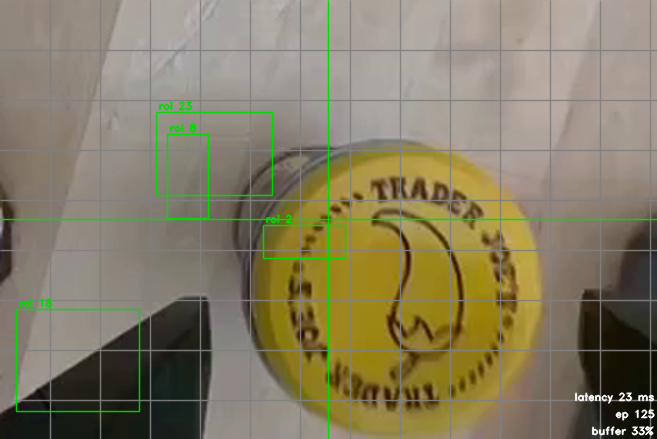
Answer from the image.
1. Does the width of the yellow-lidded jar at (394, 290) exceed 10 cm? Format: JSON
{"estimate": false}
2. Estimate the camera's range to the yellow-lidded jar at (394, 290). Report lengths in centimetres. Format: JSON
{"estimate_cm": 11.8}
